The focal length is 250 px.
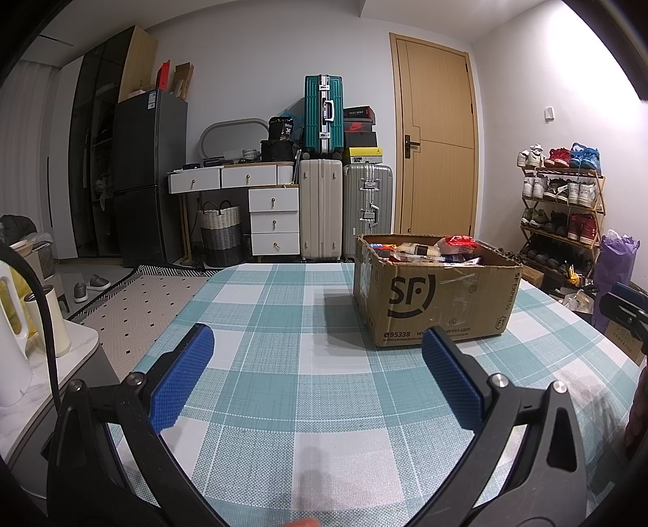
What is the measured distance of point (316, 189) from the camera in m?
1.664

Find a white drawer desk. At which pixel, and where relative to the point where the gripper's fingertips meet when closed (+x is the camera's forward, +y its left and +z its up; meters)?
(258, 203), offset (1.550, 0.407, 0.386)

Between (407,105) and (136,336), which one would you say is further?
(407,105)

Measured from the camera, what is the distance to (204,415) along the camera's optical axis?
173 mm

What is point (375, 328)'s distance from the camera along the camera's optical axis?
0.892 ft

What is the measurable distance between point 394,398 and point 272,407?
11.5cm

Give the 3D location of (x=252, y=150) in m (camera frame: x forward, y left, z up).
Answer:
(1.854, 0.531, 0.840)

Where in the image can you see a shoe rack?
(563,203)

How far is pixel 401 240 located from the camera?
38.7 cm

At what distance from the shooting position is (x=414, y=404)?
189mm

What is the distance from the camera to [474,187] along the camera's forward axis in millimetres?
2184

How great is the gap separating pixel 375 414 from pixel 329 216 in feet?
5.219

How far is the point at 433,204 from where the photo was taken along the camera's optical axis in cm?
223.0

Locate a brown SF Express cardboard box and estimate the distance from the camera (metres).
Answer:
(433, 299), 0.251 metres

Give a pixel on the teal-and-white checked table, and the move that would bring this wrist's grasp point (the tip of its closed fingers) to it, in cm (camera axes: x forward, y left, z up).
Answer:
[284, 365], offset (12.1, 3.6, -8.7)

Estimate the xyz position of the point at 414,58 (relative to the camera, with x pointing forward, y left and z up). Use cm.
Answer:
(177.8, -97.1, 195.6)

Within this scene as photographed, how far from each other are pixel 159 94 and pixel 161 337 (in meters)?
1.996

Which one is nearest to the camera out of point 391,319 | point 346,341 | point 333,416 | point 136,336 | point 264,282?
point 333,416

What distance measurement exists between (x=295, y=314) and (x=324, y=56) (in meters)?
2.374

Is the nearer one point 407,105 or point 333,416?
point 333,416

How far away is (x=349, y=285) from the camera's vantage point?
45.5cm

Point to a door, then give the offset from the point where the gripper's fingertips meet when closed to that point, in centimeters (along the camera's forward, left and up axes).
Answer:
(435, 150), offset (194.1, -114.2, 103.7)
